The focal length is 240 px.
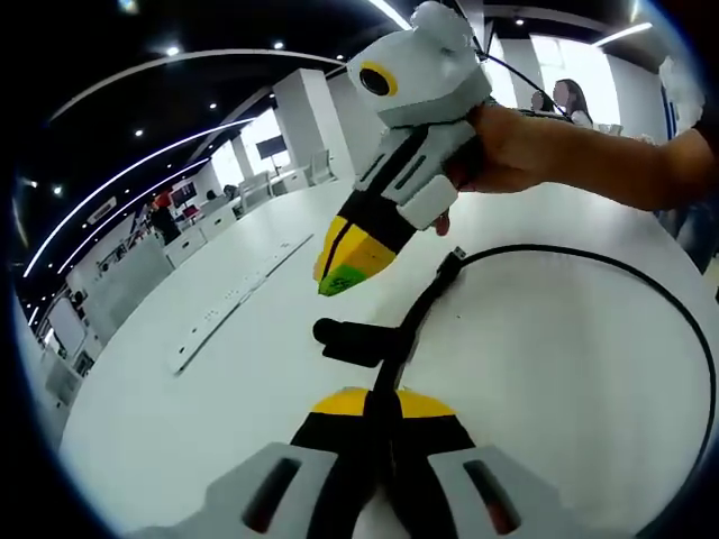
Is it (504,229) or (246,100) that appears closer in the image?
(504,229)

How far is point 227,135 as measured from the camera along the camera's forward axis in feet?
15.918

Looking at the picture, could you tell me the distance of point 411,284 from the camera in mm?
208

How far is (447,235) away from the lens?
0.263 metres

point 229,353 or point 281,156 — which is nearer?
point 229,353

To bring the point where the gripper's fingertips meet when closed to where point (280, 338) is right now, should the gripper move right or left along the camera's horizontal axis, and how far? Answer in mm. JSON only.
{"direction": "left", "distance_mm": 84}

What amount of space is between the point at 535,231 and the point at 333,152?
14.256 feet

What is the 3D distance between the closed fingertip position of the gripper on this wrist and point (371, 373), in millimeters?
23

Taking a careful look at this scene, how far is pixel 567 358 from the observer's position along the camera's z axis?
104 millimetres

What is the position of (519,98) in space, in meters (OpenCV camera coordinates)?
(2.418, -3.017, 2.586)

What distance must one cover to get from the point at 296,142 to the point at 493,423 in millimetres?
4722

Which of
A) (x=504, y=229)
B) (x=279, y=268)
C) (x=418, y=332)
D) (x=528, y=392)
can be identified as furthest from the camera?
(x=279, y=268)

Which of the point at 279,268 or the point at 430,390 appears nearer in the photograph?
the point at 430,390

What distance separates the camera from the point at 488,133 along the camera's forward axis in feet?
0.368

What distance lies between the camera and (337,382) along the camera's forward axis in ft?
0.474

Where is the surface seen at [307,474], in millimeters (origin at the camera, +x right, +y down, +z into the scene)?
(-19, 54, 45)

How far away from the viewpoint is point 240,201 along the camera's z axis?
6.888 ft

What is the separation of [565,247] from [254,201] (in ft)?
8.761

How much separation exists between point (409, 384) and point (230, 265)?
1.371ft

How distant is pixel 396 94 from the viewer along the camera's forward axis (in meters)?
0.106

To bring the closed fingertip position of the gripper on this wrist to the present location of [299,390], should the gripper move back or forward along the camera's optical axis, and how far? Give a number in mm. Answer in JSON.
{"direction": "forward", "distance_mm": 21}

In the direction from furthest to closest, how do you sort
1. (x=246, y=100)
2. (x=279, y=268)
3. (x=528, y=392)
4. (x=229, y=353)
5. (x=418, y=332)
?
(x=246, y=100)
(x=279, y=268)
(x=229, y=353)
(x=418, y=332)
(x=528, y=392)

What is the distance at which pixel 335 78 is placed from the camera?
3.740m

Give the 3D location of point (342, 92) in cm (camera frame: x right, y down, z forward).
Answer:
(-74.7, -395.7, 392.7)

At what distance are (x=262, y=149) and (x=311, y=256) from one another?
4.441 m

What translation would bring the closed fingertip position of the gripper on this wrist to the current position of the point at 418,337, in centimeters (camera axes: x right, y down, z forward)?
(3.1, -0.8, 3.5)

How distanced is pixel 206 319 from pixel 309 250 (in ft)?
0.599
